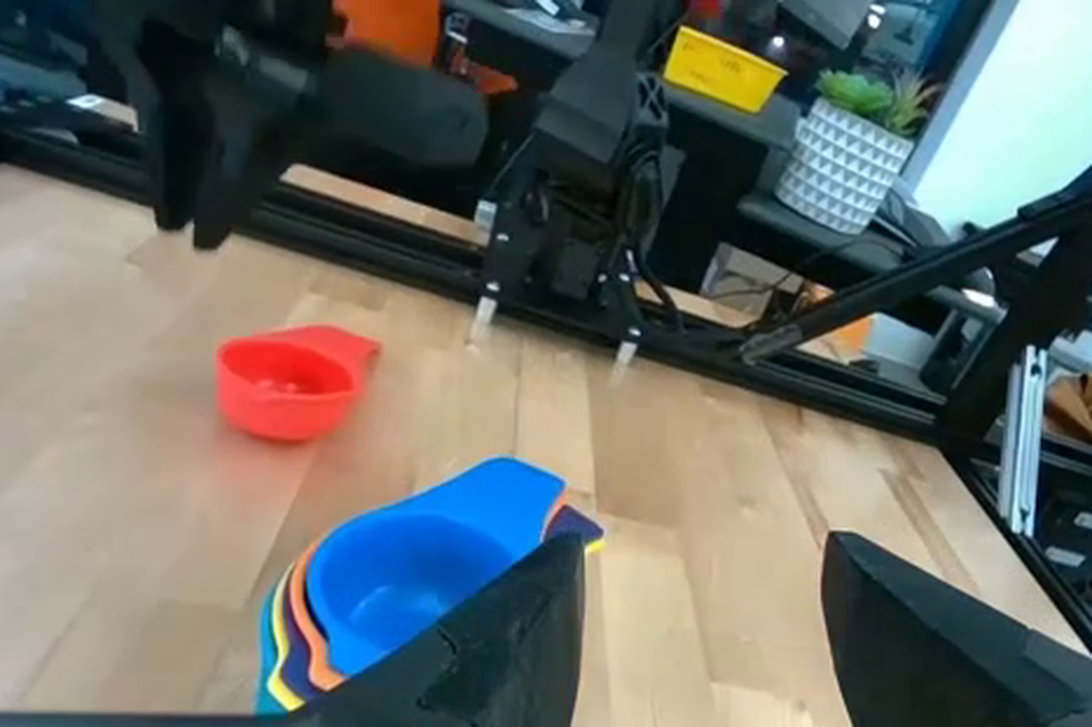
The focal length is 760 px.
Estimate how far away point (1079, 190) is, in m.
0.556
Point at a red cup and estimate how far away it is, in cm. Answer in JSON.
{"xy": [288, 370], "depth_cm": 36.9}
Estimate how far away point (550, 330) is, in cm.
56.1
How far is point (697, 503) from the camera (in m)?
0.447
